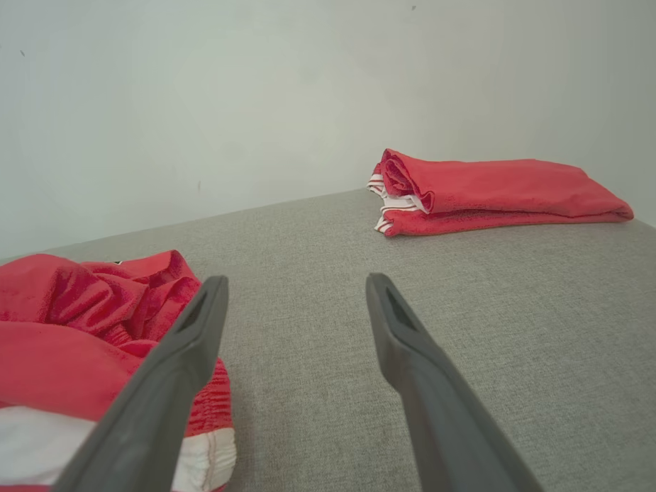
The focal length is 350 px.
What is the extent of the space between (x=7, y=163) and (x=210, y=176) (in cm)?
33.3

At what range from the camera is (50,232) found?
599 mm

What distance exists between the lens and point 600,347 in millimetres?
201

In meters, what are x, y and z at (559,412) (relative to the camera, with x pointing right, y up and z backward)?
(0.117, -0.084, -0.170)

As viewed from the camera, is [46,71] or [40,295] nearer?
[40,295]

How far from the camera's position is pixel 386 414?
0.178 metres

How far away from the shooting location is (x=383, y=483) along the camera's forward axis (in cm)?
15.1

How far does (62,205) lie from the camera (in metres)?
0.584

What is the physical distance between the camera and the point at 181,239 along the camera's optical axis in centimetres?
38.1

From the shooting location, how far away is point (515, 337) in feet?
0.698

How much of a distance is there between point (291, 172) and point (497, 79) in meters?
0.365

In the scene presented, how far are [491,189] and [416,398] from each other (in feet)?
0.991

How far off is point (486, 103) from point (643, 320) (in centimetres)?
48.5

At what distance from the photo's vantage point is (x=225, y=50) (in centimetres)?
52.8

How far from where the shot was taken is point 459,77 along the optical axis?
1.910 feet

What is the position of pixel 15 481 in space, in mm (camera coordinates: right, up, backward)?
(-144, -108, -138)

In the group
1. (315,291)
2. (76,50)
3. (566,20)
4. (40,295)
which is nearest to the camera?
(40,295)

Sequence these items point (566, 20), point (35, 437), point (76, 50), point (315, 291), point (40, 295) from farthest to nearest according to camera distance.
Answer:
point (566, 20) > point (76, 50) > point (315, 291) > point (40, 295) > point (35, 437)

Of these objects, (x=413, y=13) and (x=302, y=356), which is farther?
(x=413, y=13)

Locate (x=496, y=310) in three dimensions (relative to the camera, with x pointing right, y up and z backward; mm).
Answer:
(113, -43, -234)

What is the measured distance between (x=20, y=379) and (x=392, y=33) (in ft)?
1.974

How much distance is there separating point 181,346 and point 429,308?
195 millimetres

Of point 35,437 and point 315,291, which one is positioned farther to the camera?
point 315,291
